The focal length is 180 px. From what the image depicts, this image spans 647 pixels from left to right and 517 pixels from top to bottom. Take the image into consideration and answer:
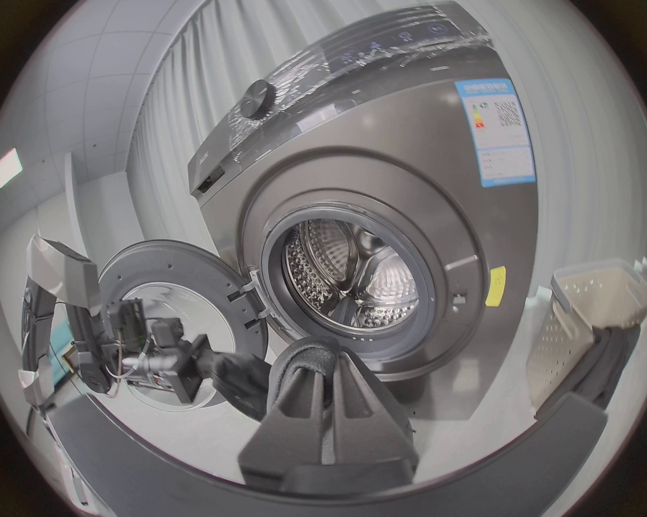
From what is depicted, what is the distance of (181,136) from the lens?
1.016 metres

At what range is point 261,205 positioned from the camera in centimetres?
29.0

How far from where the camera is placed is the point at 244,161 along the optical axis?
24.9 cm

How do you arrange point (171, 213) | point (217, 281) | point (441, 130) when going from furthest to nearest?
point (171, 213)
point (217, 281)
point (441, 130)

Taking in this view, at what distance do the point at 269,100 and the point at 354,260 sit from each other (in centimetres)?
49.3

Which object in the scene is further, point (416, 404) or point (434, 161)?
point (416, 404)

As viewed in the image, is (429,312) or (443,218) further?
(429,312)

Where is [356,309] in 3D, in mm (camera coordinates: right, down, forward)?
(116, 184, 609)

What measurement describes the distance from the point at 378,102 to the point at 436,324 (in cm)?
29.9

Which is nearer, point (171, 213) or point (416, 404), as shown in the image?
point (416, 404)

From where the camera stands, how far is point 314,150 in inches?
7.80

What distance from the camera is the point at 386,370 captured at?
316 millimetres

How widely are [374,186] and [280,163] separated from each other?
13.5 cm

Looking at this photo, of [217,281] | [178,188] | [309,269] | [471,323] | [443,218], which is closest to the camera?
[443,218]

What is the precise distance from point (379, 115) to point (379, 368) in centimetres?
42.5

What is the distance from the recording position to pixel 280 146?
213 millimetres

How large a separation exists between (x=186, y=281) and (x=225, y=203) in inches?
7.19

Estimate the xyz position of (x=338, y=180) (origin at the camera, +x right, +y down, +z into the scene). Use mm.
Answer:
(19, -99, 211)

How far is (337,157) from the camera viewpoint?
195mm

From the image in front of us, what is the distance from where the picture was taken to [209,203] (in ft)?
1.137

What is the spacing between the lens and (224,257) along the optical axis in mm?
410

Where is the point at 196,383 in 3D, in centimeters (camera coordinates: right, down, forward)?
(-15.4, 15.3, 15.4)

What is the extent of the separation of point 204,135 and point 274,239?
125.3 cm
